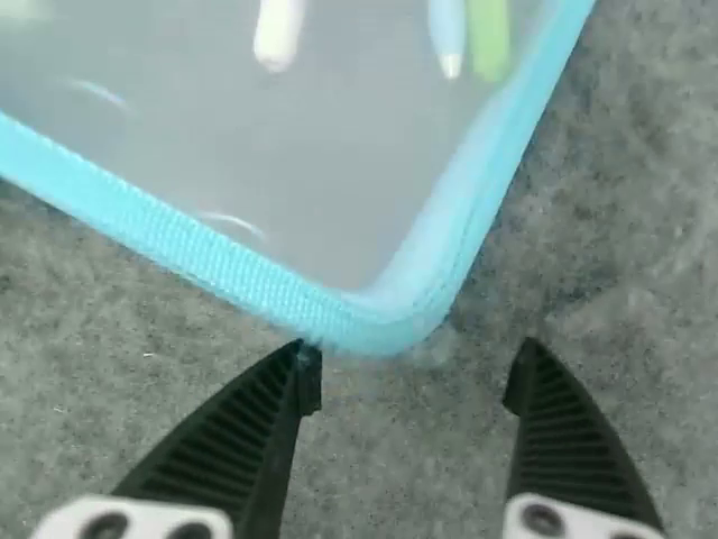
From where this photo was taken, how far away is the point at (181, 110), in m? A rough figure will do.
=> Its depth is about 0.16 m.
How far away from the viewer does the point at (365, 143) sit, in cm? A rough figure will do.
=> It's roughly 17 cm from the lens.
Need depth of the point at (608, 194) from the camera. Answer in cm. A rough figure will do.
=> 18 cm from the camera.
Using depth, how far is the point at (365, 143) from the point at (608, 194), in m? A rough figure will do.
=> 0.09 m or so.
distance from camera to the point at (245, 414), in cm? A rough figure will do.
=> 10 cm.
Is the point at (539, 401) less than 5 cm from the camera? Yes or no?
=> No.
